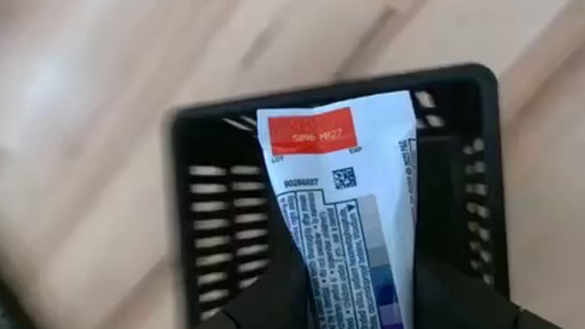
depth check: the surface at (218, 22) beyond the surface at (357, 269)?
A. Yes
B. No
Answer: A
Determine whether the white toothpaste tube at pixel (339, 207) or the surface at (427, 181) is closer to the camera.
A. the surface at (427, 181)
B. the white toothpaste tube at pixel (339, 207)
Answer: B
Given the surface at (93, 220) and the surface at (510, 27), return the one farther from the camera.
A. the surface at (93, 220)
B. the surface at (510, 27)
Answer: A
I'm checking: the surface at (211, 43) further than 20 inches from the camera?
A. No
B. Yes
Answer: A
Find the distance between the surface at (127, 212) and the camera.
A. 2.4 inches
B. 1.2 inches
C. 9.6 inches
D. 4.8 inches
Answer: C
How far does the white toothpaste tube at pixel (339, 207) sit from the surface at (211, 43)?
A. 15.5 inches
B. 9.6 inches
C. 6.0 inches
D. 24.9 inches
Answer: C
